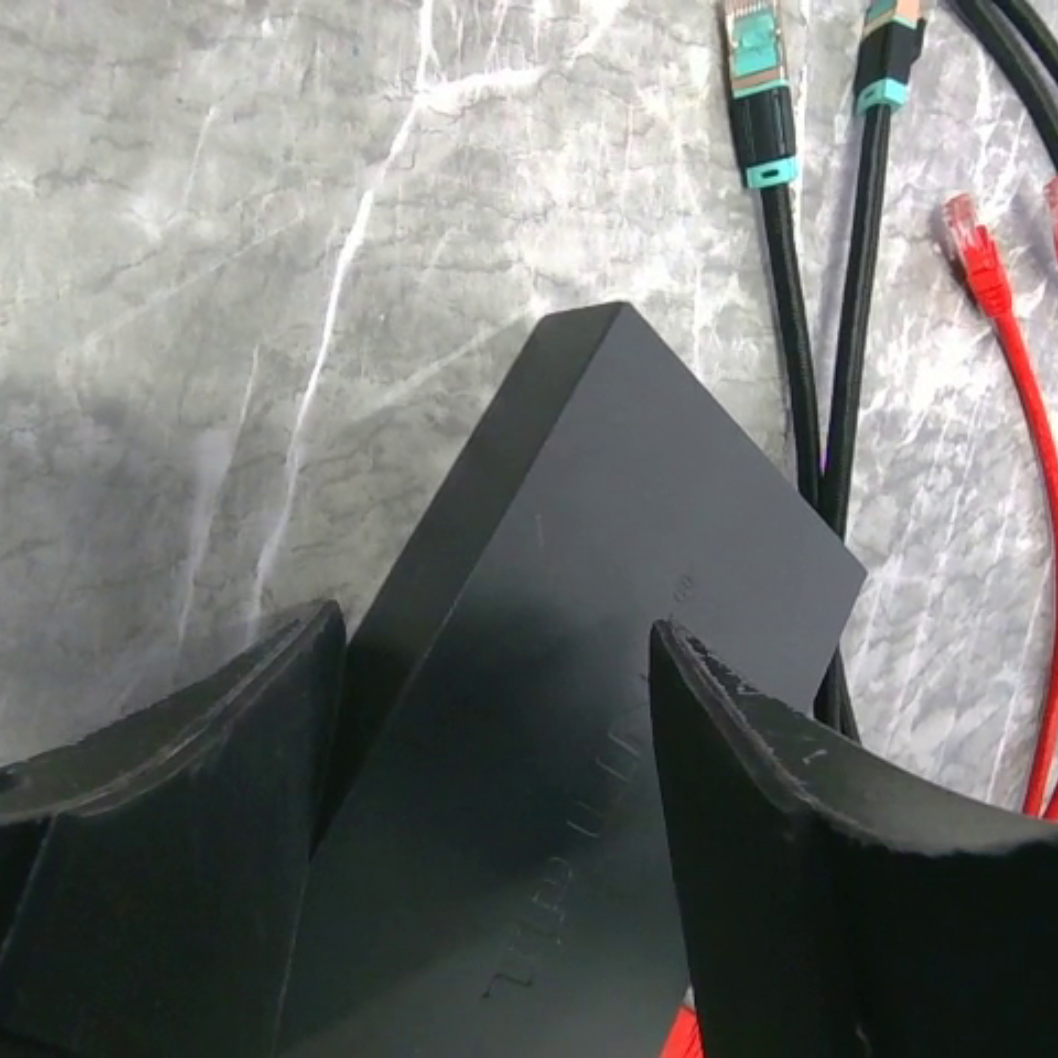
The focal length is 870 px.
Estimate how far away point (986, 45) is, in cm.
26.8
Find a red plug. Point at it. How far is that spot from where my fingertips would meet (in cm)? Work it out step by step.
Where the fingertips would meet: pixel (498, 637), depth ≈ 14.9 cm
Red plug: pixel (973, 243), depth ≈ 26.3 cm
Ahead = object depth − fingertip depth = 26.3 − 14.9 = 11.4 cm
Right of the fingertips ≈ 14.1 cm
Down from the fingertips ≈ -10.7 cm
Distance = √(ahead² + right² + down²) = √(11.4² + 14.1² + (-10.7)²) = 21.1 cm
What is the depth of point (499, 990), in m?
0.15
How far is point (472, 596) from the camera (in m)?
0.14
